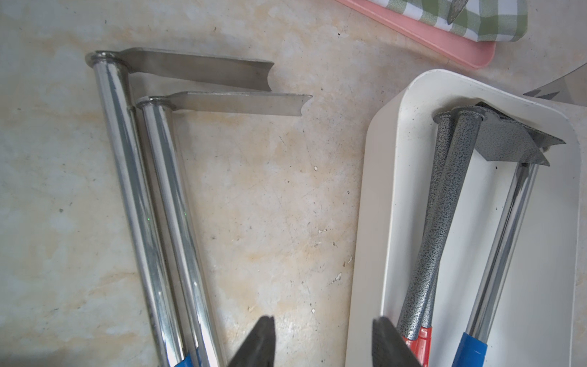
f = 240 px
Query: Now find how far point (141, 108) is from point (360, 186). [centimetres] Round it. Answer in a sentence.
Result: distance from point (360, 186) to point (141, 108) is roughly 22 cm
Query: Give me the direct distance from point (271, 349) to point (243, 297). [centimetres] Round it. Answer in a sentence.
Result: The direct distance between point (271, 349) and point (243, 297) works out to 17 cm.
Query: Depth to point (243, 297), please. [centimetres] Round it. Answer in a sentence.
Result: From where the picture was taken, point (243, 297) is about 24 cm away.
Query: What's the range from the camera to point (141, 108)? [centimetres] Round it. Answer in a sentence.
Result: Along the camera's viewing axis, point (141, 108) is 21 cm out.
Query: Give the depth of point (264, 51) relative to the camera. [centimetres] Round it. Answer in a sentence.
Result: From the viewpoint of this photo, point (264, 51) is 25 cm away.
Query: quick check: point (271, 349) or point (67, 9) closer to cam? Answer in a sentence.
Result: When point (271, 349) and point (67, 9) are compared by distance to the camera, the closer is point (271, 349).
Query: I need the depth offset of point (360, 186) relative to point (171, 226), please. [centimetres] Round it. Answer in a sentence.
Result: The camera's distance to point (360, 186) is greater than its distance to point (171, 226) by 6 cm.
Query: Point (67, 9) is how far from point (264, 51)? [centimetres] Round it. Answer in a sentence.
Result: A straight line from point (264, 51) to point (67, 9) would be 16 cm long.
